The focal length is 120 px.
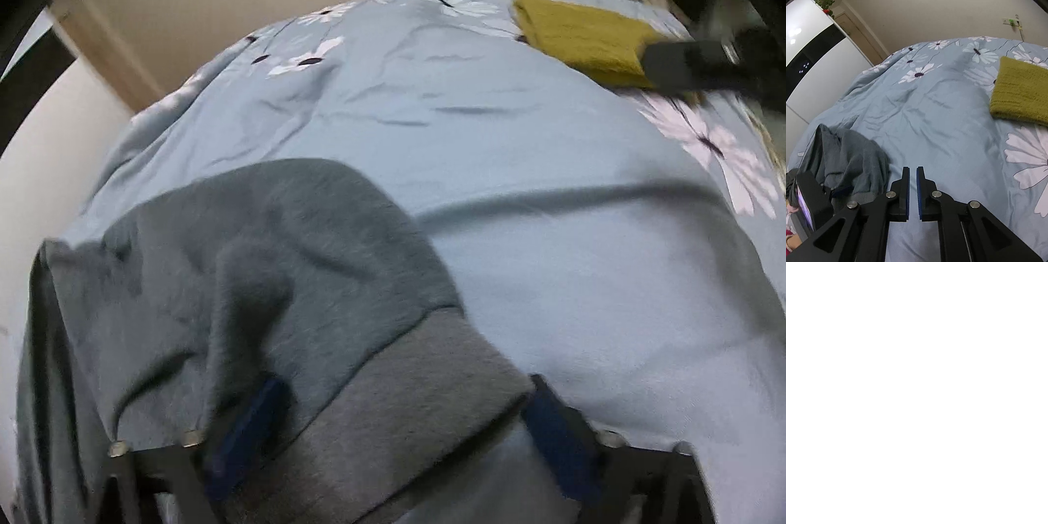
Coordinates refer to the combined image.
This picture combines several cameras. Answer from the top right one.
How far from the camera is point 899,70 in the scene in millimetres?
673

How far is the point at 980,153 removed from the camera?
183 mm

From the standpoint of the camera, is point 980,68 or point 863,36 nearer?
point 980,68

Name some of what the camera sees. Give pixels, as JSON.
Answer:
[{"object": "folded olive knit", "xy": [1031, 94]}, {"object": "beige wall", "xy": [942, 18]}]

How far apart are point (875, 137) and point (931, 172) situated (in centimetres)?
21.8

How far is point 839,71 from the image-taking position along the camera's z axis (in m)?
1.055

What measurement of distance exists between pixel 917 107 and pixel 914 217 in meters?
0.267

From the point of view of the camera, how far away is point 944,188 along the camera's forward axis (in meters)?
0.177

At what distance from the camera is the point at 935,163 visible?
210mm

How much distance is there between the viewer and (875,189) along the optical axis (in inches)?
8.46

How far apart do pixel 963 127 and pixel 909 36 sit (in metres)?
2.323

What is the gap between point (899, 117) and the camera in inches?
14.50

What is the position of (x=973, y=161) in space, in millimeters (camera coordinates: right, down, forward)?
(91, 47, 182)

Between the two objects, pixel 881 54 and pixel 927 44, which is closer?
pixel 927 44

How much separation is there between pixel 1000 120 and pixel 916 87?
0.274 meters

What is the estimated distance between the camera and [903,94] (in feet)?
1.298

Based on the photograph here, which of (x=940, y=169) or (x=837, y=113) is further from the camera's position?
(x=837, y=113)

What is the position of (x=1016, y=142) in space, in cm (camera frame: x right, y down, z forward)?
(19.8, 1.9, 18.7)
